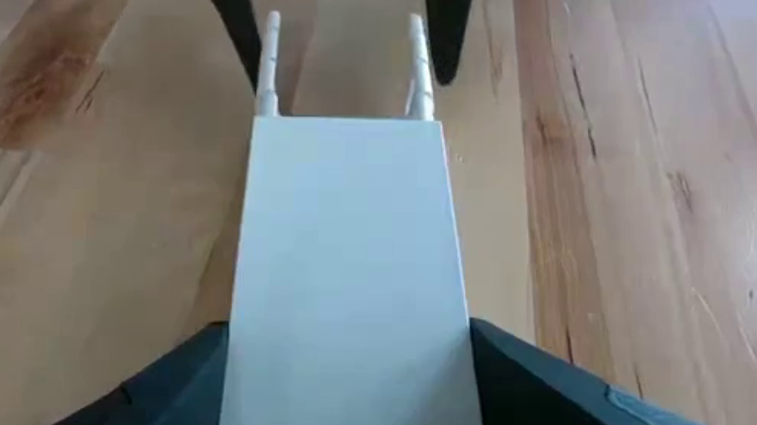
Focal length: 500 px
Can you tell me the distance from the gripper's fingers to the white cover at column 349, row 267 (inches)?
Approximately 0.8 in
